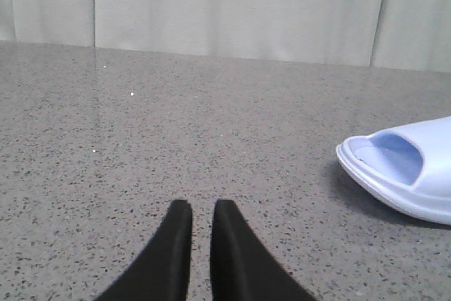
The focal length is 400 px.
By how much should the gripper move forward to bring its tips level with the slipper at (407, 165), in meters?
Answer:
0.159
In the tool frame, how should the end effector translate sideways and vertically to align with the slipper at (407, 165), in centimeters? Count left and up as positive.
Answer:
(-14.9, -6.3)
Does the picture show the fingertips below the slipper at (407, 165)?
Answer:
yes
